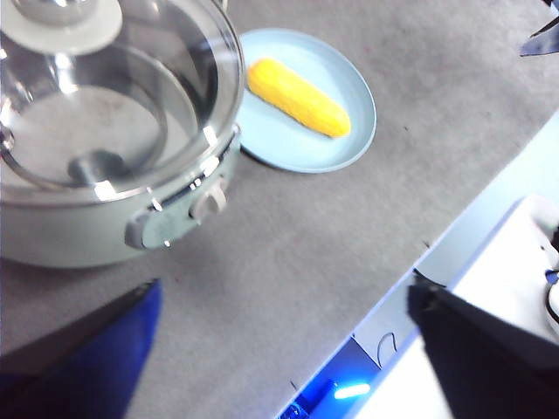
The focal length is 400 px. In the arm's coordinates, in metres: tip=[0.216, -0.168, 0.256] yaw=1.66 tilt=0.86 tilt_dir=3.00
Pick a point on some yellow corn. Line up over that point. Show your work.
Yellow corn: at (297, 97)
Where the gripper would land: (213, 374)
Gap right in the image ≈ 0.066 m
Gap up in the image ≈ 0.283 m
Image right, in the arm's axes = (cos(yaw), sin(yaw)) = (cos(1.66), sin(1.66)) = (-0.089, 0.996)
Image up, in the arm's axes = (-sin(yaw), cos(yaw)) = (-0.996, -0.089)
Move = gap right × image right + gap up × image up = 0.066 × (-0.089, 0.996) + 0.283 × (-0.996, -0.089) = (-0.288, 0.041) m
Target = tip + move = (0.216, -0.168) + (-0.288, 0.041) = (-0.072, -0.127) m
Length of the move = √((-0.288)² + 0.041²) = 0.291 m
Lined up before the move (within 0.02 m)? 0.291 ≥ 0.02, so no
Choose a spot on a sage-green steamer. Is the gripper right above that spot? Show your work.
Sage-green steamer: at (79, 230)
Where the gripper would land: (213, 374)
Gap right in the image ≈ -0.100 m
Gap up in the image ≈ 0.073 m
Image right, in the arm's axes = (cos(yaw), sin(yaw)) = (cos(1.66), sin(1.66)) = (-0.089, 0.996)
Image up, in the arm's axes = (-sin(yaw), cos(yaw)) = (-0.996, -0.089)
Move = gap right × image right + gap up × image up = -0.100 × (-0.089, 0.996) + 0.073 × (-0.996, -0.089) = (-0.064, -0.106) m
Target = tip + move = (0.216, -0.168) + (-0.064, -0.106) = (0.152, -0.274) m
Length of the move = √((-0.064)² + (-0.106)²) = 0.124 m
Lined up (within 0.02 m)? 0.124 ≥ 0.02, so no
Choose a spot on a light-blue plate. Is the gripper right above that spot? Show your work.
Light-blue plate: at (288, 144)
Where the gripper would land: (213, 374)
Gap right in the image ≈ 0.065 m
Gap up in the image ≈ 0.241 m
Image right, in the arm's axes = (cos(yaw), sin(yaw)) = (cos(1.66), sin(1.66)) = (-0.089, 0.996)
Image up, in the arm's axes = (-sin(yaw), cos(yaw)) = (-0.996, -0.089)
Move = gap right × image right + gap up × image up = 0.065 × (-0.089, 0.996) + 0.241 × (-0.996, -0.089) = (-0.246, 0.043) m
Target = tip + move = (0.216, -0.168) + (-0.246, 0.043) = (-0.030, -0.125) m
Length of the move = √((-0.246)² + 0.043²) = 0.250 m
Lined up (within 0.02 m)? 0.250 ≥ 0.02, so no
